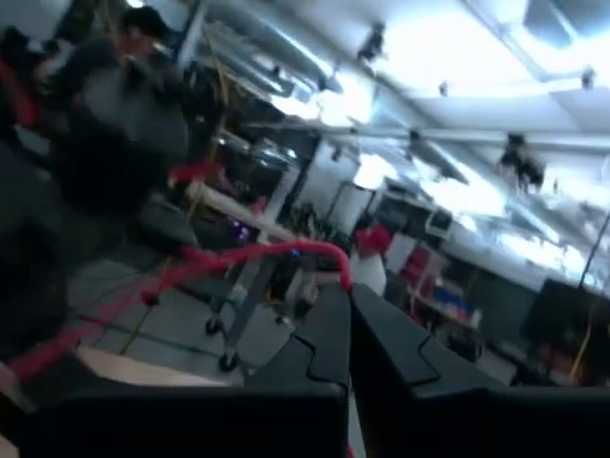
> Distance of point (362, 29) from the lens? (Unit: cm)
~378.4 centimetres
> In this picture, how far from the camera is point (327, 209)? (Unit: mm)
~4919 millimetres
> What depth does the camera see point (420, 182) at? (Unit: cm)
~506.4 centimetres
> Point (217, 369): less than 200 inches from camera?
Yes
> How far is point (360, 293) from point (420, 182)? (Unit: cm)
~519.9 centimetres
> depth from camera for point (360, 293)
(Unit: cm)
~9.4 centimetres
